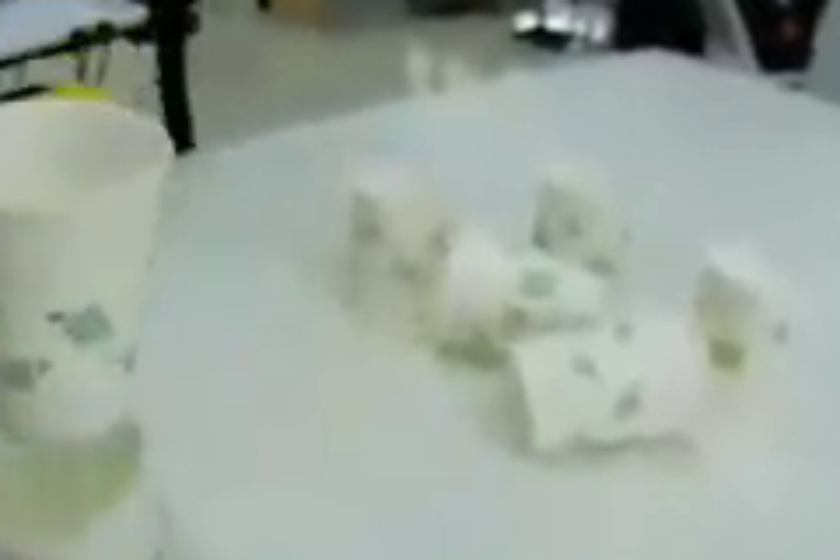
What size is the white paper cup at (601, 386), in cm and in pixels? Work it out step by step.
True size ≈ 8.6 cm
Endpoints: (520, 398), (704, 372)
Size in the image = √((704 − 520)² + (398 − 372)²) = 186 px
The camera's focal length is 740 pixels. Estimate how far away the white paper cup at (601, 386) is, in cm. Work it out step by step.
Distance = focal length × true size / size in the image = 740 × 8.6 / 186 = 34.2 cm
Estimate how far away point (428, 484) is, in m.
0.329
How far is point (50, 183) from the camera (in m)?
0.168
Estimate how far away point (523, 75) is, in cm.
99.1
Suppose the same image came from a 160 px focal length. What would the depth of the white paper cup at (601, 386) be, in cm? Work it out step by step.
Distance = focal length × true size / size in the image = 160 × 8.6 / 186 = 7.4 cm
